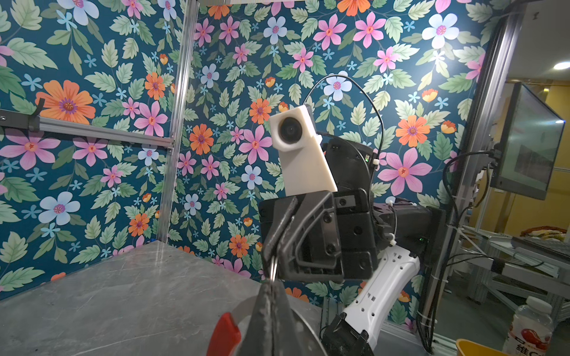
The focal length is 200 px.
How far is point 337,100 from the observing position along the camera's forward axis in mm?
659

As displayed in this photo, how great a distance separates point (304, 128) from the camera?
17.0cm

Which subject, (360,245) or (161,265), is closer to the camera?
(360,245)

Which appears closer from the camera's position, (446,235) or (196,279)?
(446,235)

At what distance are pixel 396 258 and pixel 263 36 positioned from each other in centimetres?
77.6

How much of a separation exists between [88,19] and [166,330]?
2.522 ft

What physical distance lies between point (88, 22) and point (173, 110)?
33.8cm

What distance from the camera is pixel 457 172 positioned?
0.557 m

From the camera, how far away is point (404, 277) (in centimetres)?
39.6

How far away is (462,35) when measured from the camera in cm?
55.1

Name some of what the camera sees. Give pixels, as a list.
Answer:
- keyring [223,336]

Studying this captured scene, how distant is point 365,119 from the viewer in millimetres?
637

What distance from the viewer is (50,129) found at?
481mm

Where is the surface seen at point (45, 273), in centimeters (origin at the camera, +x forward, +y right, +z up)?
(54.4, -62.4, -24.1)

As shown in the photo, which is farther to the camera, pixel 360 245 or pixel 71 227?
pixel 71 227

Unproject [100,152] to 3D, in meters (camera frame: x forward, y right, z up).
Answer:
(0.618, -0.535, 0.081)

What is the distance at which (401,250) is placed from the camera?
1.361 feet

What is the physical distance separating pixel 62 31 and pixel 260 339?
0.766 m
